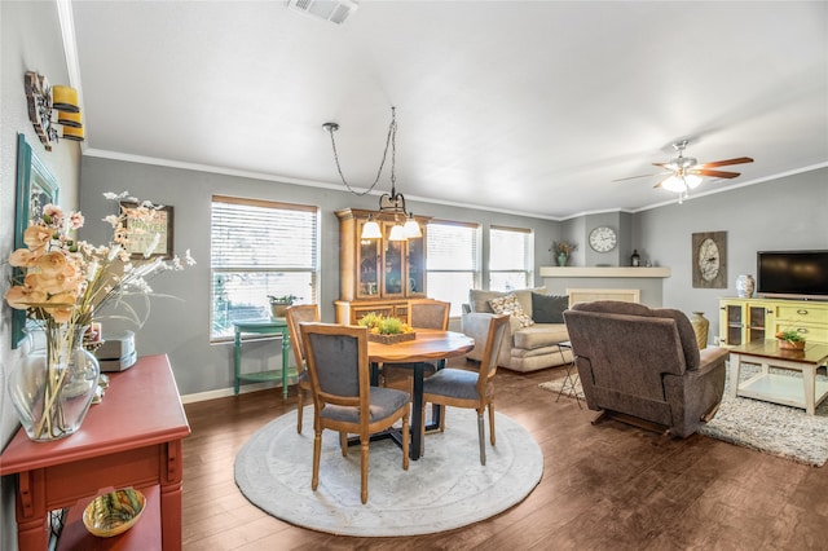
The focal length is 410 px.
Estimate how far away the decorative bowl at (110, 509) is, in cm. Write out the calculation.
Opposite edges: (83, 511), (143, 511)
True size ≈ 27.5 cm
Size in the image = 143 - 83 = 60 px
Distance = focal length × true size / size in the image = 410 × 27.5 / 60 = 187.9 cm
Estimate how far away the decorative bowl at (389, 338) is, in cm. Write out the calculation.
Opposite edges: (368, 339), (415, 337)
True size ≈ 33.2 cm
Size in the image = √((415 - 368)² + (339 - 337)²) = 47 px
Distance = focal length × true size / size in the image = 410 × 33.2 / 47 = 289.6 cm
